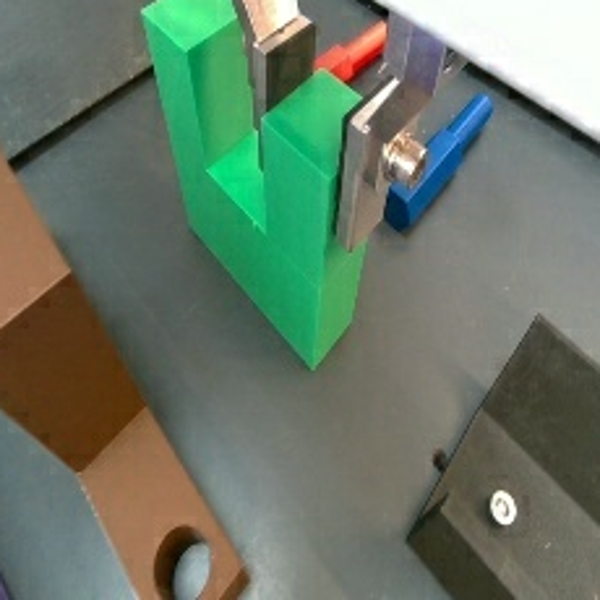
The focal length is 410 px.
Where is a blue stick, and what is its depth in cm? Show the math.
Pixel: (436, 155)
Endpoints: (388, 223), (487, 99)
Size in pixels = √((487 - 388)² + (223 - 99)²) = 159 px
Physical size ≈ 10.0 cm
Distance from the camera = focal length · physical size / size in pixels = 410 · 10.0 / 159 = 25.8 cm
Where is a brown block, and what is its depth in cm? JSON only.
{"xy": [45, 353], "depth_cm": 11.1}
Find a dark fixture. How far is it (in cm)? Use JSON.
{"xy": [525, 468], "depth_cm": 17.6}
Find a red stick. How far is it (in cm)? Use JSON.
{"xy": [353, 56], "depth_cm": 28.9}
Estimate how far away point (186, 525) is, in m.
0.143
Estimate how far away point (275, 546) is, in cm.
16.8
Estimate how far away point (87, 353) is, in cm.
12.3
